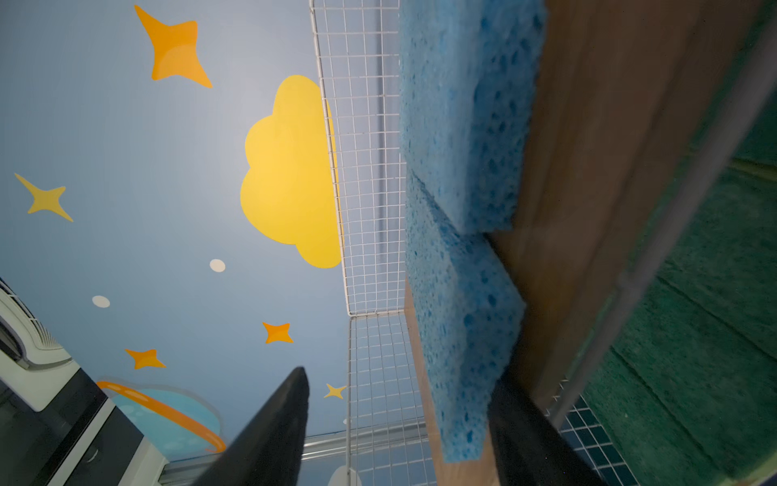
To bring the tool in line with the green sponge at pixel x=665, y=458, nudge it right.
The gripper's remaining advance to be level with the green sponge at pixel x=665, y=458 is 39 millimeters.
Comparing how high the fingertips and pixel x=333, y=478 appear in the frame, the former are higher.
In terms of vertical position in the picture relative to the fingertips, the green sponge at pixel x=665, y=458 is further down.
